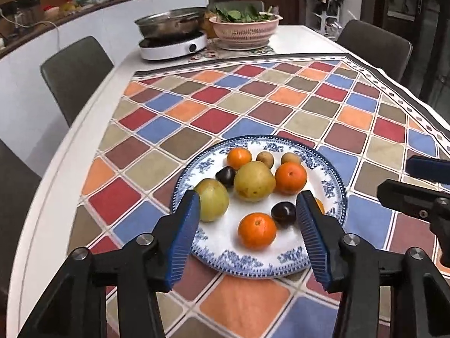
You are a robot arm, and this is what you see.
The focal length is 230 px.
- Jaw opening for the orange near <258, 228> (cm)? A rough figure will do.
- 4 centimetres
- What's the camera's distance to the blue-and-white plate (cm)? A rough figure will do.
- 23 centimetres
